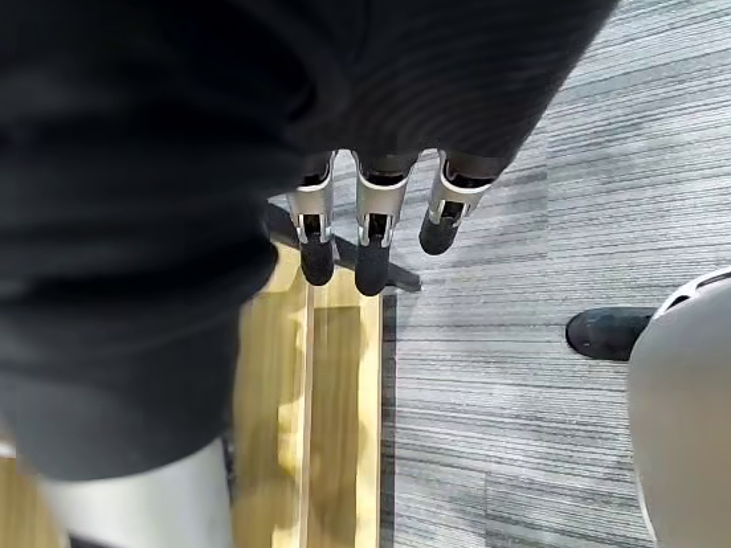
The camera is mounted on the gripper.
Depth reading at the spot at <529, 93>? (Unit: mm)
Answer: 72 millimetres
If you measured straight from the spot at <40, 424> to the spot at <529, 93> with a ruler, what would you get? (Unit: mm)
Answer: 87 millimetres
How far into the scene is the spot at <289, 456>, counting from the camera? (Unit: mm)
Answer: 370 millimetres
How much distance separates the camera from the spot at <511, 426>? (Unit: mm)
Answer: 525 millimetres
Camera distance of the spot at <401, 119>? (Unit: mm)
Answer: 74 millimetres
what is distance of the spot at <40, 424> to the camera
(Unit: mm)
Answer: 43 millimetres
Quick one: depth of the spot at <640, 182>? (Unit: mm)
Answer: 505 millimetres
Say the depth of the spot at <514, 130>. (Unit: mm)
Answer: 85 millimetres
